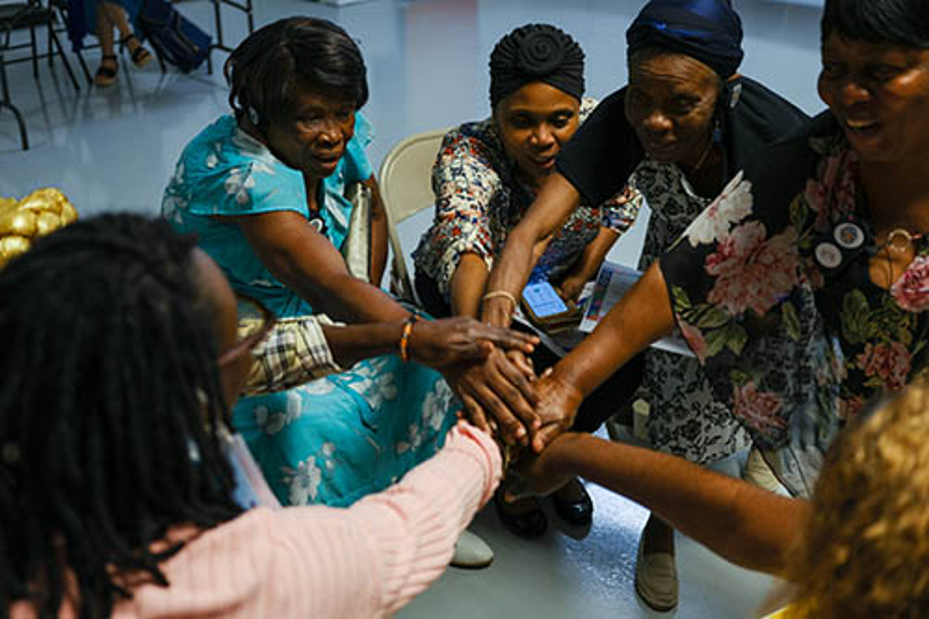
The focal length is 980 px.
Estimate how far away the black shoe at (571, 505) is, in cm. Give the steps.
Edge pixels: (565, 484), (586, 524)
Physical span parallel to the image plane: about 12.9 cm
Apparent span = sqrt((586 - 565)^2 + (524 - 484)^2) = 45 px
Depth = focal length * physical span / apparent span = 980 * 12.9 / 45 = 280.9 cm
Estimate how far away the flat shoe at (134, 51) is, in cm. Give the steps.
Edge pixels: (127, 36), (146, 64)
Physical span parallel to the image plane: about 24.2 cm
Apparent span = sqrt((146 - 127)^2 + (64 - 36)^2) = 34 px
Depth = focal length * physical span / apparent span = 980 * 24.2 / 34 = 697.5 cm
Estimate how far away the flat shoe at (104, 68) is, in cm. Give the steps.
Edge pixels: (113, 54), (102, 86)
Physical span parallel to the image plane: about 23.2 cm
Apparent span = sqrt((113 - 102)^2 + (86 - 54)^2) = 34 px
Depth = focal length * physical span / apparent span = 980 * 23.2 / 34 = 668.7 cm
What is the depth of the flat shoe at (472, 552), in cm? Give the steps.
Edge pixels: (452, 555), (494, 555)
Physical span parallel to the image plane: about 11.1 cm
Apparent span = 494 - 452 = 42 px
Depth = focal length * physical span / apparent span = 980 * 11.1 / 42 = 259.0 cm
